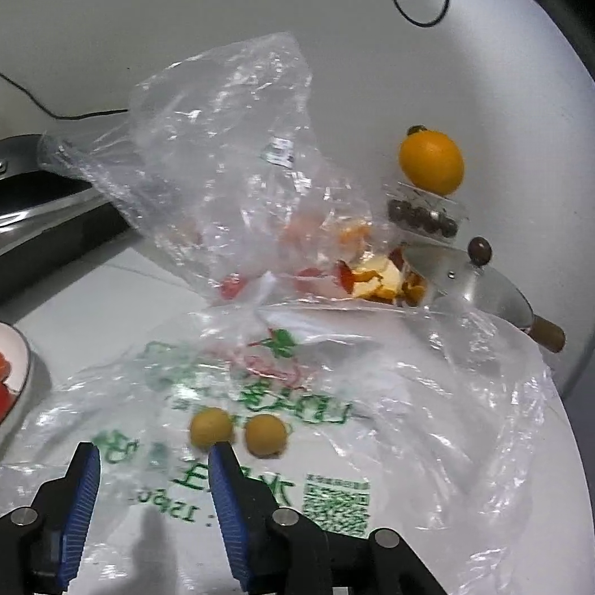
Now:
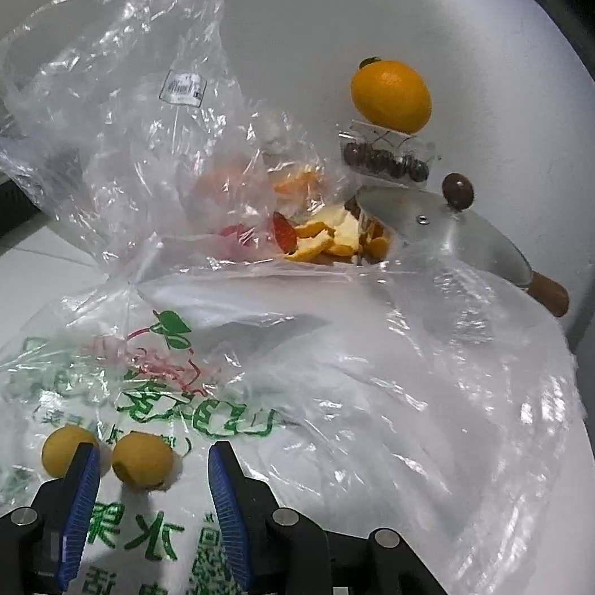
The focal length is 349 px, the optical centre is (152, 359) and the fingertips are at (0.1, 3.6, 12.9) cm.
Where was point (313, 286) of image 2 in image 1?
[380, 318]
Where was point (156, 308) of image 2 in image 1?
[271, 327]
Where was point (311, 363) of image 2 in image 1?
[375, 372]
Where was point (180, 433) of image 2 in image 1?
[284, 419]
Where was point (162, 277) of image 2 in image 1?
[275, 304]
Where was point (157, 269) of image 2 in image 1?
[270, 298]
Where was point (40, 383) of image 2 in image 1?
[168, 378]
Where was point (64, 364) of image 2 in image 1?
[189, 365]
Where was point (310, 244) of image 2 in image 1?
[365, 287]
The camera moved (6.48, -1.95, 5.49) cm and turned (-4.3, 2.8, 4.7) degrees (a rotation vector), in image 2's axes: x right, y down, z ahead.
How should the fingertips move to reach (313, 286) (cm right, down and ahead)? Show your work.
Same point in image 1: (380, 318)
Lens distortion: too large to triangulate
Depth by eye: about 12.6 cm
Right of the camera: about 6.4 cm
Down from the camera: about -2.9 cm
Offset = (right, down, depth) - fingertips = (6.4, -2.9, 12.6) - (0.1, 3.6, 12.9) = (6.3, -6.5, -0.3) cm
Between the fingers? no
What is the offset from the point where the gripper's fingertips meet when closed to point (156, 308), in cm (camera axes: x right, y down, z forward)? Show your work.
Same point in image 1: (271, 327)
Lens distortion: small
Corrected for the turn = (271, 327) rotated by (4.3, -2.8, -4.7) degrees = (249, 292)
Disparity in x = 249 - 156 = 93 px
Pixels from centre = 249 - 152 = 97 px
Depth = (focal length * move right - pixels from centre * move ahead) / disparity = (349 * 6.48 - 97 * 5.49) / 93 = (2261.52 - 532.53) / 93 = 1728.99 / 93 = 18.6 cm
Right of the camera = (x - centre x) * depth / focal length = (156 - 152) * 18.6 / 349 = 0.2 cm
Down from the camera = (y - centre y) * depth / focal length = (308 - 359) * 18.6 / 349 = -2.7 cm
Offset = (right, down, depth) - fingertips = (0.2, -2.7, 18.6) - (0.1, 3.6, 12.9) = (0.1, -6.3, 5.7) cm
Between the fingers? no
